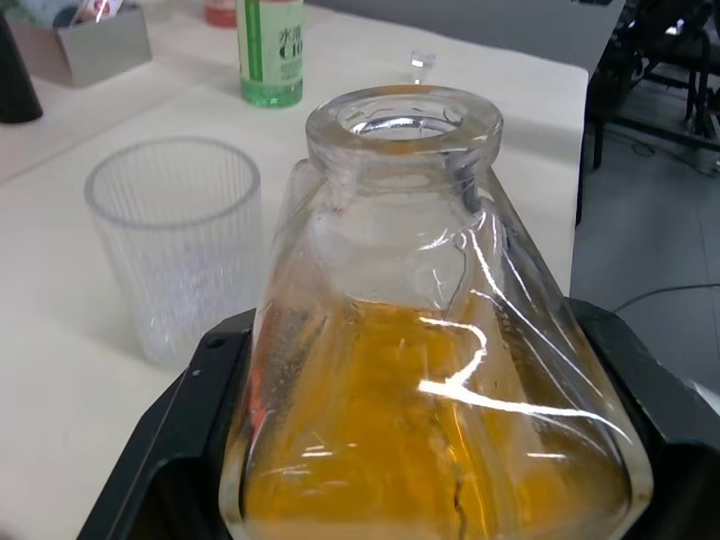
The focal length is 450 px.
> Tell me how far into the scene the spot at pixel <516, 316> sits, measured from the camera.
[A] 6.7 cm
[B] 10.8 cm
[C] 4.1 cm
A
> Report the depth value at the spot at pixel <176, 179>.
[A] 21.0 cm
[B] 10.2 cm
A
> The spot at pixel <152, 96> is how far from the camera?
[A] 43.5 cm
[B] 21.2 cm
A
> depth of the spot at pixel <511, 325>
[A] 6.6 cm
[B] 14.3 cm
A
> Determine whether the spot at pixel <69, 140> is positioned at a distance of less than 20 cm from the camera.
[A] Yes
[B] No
B
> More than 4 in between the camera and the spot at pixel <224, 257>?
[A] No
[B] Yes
B
